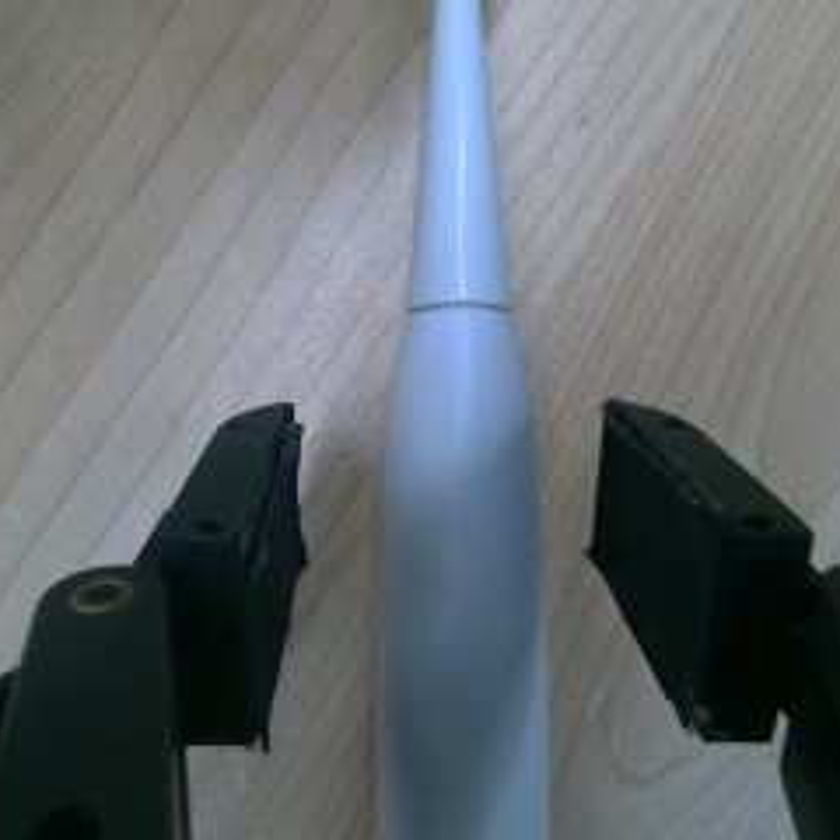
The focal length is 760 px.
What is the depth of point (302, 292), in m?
0.129
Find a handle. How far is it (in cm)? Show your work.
Position in the image: (460, 579)
Edge pixels: (393, 419), (530, 419)
Size in the image = 530 − 393 = 137 px
Actual size ≈ 2.0 cm
Distance = focal length × actual size / size in the image = 760 × 2.0 / 137 = 11.1 cm
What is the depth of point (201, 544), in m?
0.069
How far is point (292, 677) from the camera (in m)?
0.126
